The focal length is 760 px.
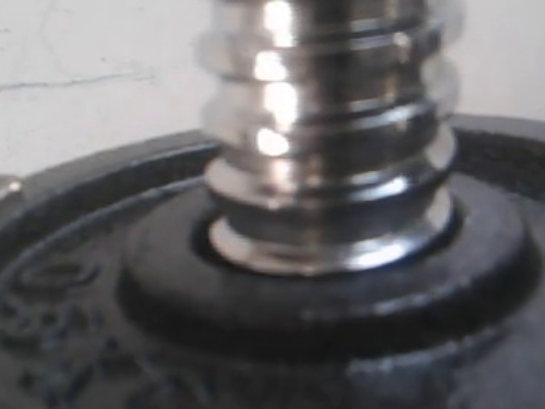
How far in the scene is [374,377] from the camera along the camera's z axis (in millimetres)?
75

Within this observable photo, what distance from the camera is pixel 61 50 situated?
181mm

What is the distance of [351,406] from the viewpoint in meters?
0.071

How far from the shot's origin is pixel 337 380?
7.5cm

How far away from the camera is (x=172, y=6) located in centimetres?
18.1

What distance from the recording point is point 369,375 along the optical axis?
75 mm

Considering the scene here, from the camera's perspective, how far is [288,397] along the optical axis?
7.4cm
